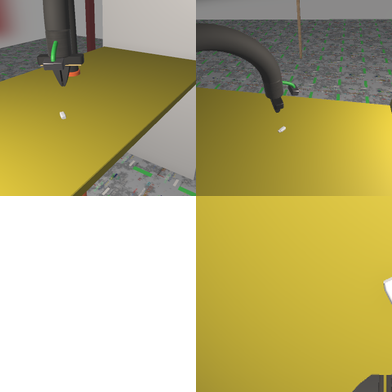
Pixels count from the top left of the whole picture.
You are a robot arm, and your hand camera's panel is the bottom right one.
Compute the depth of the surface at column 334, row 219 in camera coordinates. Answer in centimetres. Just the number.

19.1

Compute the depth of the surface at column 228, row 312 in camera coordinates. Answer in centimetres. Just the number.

28.0

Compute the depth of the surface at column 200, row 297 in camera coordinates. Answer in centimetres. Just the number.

29.3

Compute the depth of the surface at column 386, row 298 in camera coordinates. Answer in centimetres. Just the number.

19.6

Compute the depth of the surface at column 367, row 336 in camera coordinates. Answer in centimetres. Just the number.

21.7

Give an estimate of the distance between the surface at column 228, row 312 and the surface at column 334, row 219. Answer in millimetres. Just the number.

173

